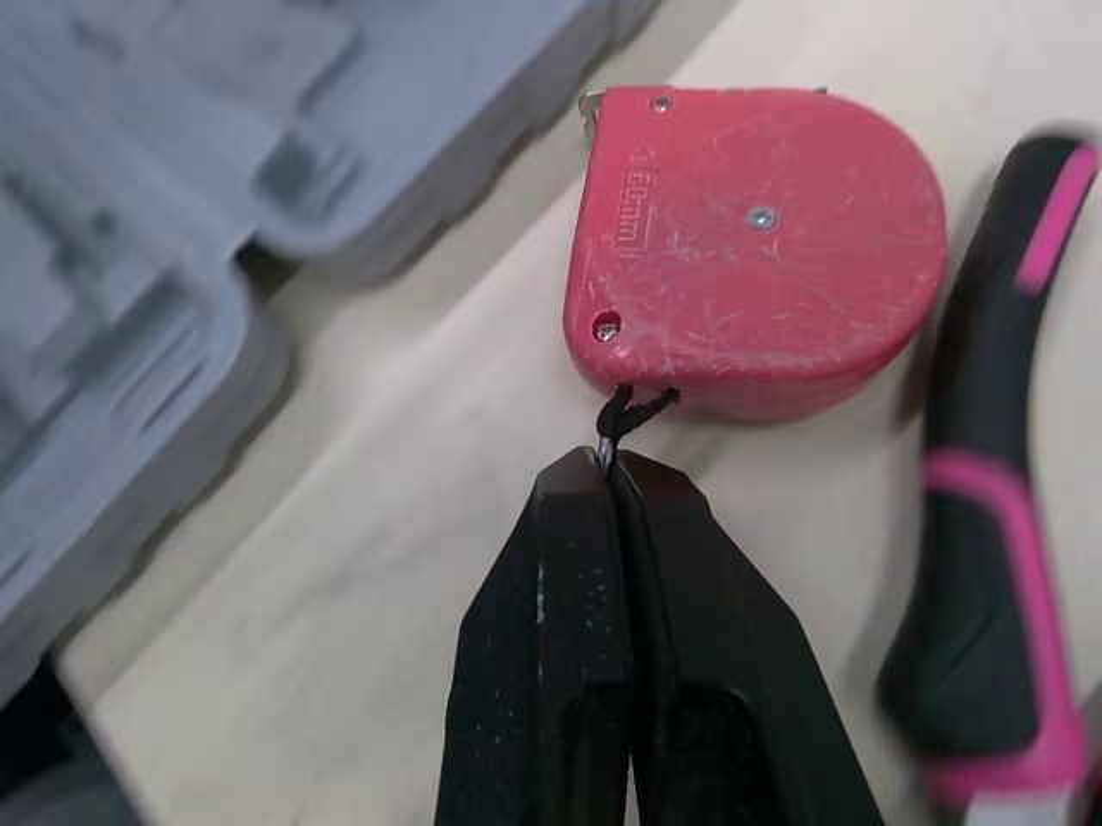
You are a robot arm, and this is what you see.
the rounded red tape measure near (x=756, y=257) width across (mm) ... 56
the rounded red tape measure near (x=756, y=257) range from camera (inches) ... 4.0
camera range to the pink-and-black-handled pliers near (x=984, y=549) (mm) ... 91
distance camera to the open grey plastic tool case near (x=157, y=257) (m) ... 0.133
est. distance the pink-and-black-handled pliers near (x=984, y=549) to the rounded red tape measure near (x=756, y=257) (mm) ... 52
